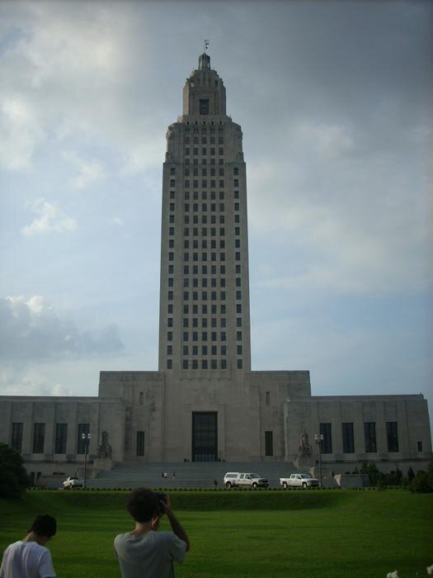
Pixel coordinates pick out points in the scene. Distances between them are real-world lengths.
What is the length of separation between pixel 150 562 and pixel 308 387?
71.9 m

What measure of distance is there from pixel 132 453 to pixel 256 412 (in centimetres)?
1547

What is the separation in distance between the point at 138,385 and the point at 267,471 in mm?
20666

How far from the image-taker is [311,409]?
72.1m

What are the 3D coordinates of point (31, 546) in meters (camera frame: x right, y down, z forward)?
(-1.98, 2.76, 6.81)

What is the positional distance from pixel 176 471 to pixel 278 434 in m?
15.3

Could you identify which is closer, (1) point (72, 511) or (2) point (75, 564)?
(2) point (75, 564)

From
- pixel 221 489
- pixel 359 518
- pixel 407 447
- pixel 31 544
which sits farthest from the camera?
pixel 407 447

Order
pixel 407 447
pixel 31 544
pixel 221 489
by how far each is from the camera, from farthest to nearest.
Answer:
pixel 407 447, pixel 221 489, pixel 31 544

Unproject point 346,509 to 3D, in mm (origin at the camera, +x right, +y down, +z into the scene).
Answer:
(7029, 11901, 34219)

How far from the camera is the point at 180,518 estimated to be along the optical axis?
103 feet

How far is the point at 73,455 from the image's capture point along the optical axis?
70.7 metres

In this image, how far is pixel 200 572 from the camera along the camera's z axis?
1473cm

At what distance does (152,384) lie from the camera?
253ft

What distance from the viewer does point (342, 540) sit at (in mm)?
20578

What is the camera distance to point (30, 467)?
7006 cm

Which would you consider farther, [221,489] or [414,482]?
[221,489]

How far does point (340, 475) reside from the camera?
182 ft

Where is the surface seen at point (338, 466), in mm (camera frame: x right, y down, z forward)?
(13193, 19121, 68562)

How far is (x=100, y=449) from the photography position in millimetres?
67312

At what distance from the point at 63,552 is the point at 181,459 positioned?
58.0 meters

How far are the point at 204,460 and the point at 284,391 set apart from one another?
12.4 metres

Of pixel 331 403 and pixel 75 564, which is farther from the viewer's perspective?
pixel 331 403
